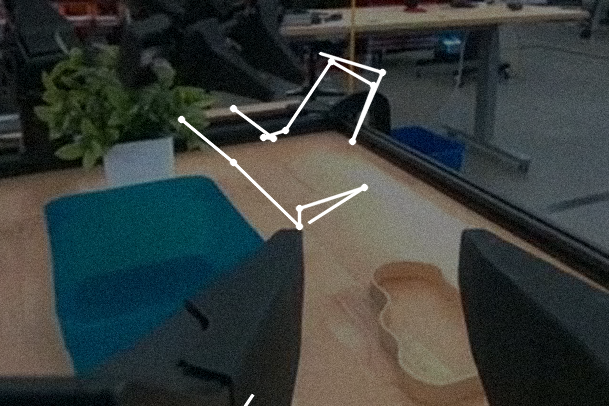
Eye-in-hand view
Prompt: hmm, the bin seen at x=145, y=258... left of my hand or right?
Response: Left

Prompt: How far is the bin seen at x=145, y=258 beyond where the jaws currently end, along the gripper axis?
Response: 0.337 metres

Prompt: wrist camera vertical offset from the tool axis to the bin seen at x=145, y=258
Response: Down: 0.201 metres

